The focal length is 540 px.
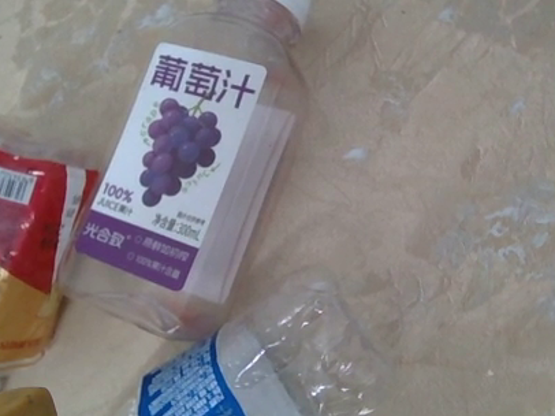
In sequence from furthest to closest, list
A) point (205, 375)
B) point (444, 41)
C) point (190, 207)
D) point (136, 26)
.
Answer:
1. point (136, 26)
2. point (444, 41)
3. point (190, 207)
4. point (205, 375)

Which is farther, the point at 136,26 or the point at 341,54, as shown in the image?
the point at 136,26

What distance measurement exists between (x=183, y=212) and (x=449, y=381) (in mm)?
121

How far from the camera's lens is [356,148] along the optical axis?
0.776 ft

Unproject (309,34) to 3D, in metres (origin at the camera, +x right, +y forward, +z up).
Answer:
(0.016, 0.258, 0.082)

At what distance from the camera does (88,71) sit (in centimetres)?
29.4

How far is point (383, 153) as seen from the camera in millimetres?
232

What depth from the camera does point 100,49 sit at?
29.5cm

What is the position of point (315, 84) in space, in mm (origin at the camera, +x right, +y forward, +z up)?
(18, 251, 57)

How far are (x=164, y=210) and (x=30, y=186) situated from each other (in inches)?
2.01

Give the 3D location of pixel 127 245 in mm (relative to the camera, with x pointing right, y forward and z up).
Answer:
(-57, 211, -15)

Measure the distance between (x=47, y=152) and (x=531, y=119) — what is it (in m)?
0.196

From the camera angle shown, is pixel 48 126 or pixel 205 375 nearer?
pixel 205 375

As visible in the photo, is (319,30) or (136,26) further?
(136,26)

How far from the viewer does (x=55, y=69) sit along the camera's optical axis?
0.988 ft

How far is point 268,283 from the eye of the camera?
23.4cm

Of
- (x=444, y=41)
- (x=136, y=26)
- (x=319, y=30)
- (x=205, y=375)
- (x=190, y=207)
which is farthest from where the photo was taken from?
(x=136, y=26)

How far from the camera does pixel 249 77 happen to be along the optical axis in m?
0.212

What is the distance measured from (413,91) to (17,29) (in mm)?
228

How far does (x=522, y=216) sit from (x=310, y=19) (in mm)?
135

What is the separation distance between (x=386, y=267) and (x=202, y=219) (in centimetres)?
7.7

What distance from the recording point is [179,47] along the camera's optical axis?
22.4 cm

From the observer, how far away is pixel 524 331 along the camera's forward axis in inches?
7.76
